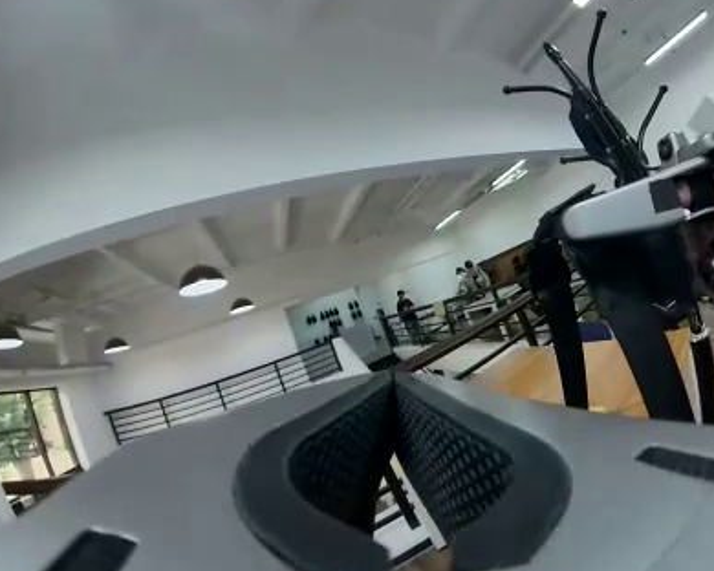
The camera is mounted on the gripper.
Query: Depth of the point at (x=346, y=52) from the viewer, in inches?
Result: ~69.4 in
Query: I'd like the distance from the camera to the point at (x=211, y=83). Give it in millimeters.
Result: ~1442 mm
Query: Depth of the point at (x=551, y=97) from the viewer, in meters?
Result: ~2.517 m
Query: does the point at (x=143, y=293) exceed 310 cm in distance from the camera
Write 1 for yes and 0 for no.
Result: 1
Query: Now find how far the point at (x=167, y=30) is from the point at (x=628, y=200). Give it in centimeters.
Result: ~275.8 cm
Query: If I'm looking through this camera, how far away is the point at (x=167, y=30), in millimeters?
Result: ~1365 mm
